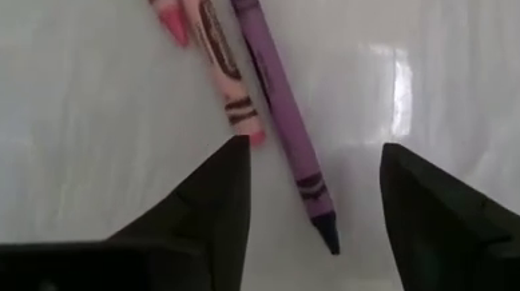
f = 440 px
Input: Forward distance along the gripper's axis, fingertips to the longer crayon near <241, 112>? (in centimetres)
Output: The longer crayon near <241, 112>: 2.1 centimeters.
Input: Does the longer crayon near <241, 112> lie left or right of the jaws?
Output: Confirmed: left.
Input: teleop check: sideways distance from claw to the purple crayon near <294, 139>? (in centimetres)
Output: From here, 0.5 centimeters to the left.
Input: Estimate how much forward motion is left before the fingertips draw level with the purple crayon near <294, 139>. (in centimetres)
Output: 1.7 centimeters.
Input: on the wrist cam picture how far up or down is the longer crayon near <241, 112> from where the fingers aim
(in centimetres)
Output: I'd say 0.4 centimeters up.
